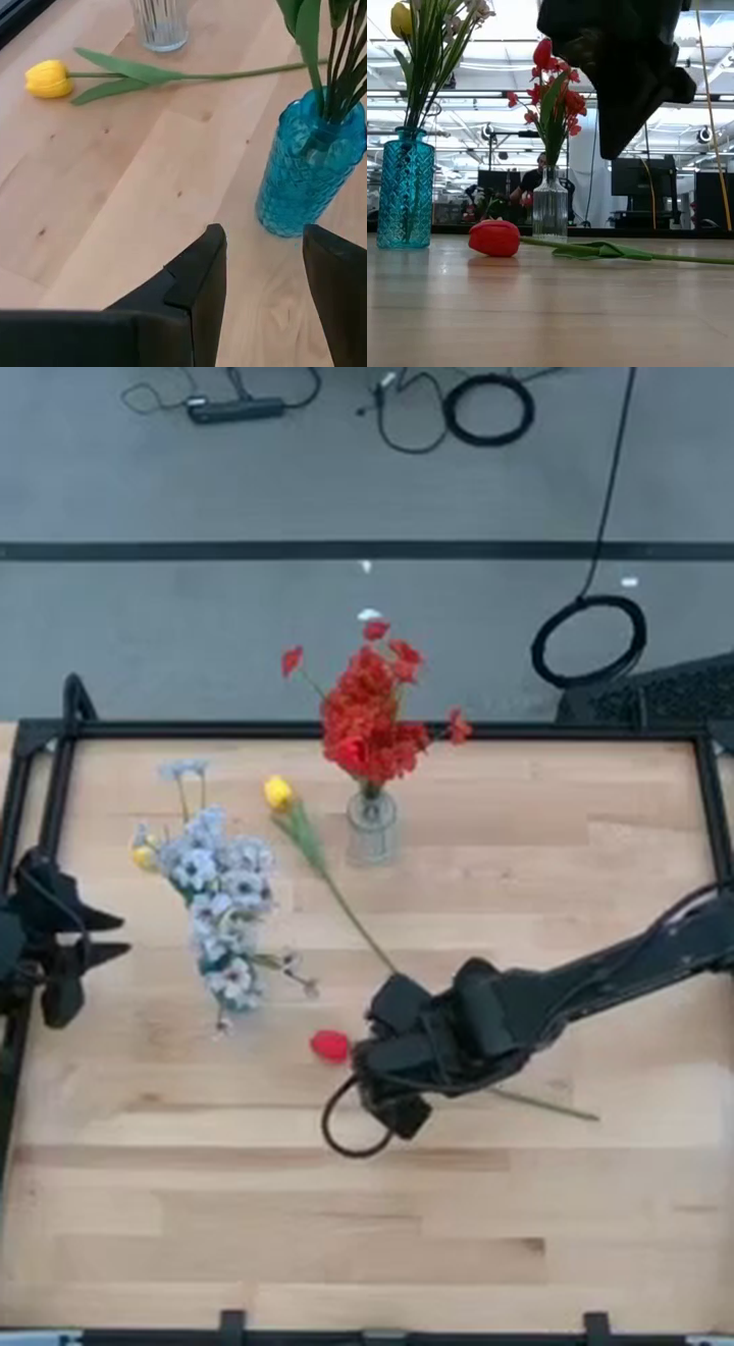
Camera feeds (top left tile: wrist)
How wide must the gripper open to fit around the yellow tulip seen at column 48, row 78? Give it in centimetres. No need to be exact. About 4 centimetres
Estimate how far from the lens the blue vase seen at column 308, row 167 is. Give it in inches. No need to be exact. About 8 inches
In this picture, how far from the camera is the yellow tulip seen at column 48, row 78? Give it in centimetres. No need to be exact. About 33 centimetres
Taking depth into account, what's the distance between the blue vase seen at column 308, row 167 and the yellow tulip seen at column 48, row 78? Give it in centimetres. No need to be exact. About 28 centimetres
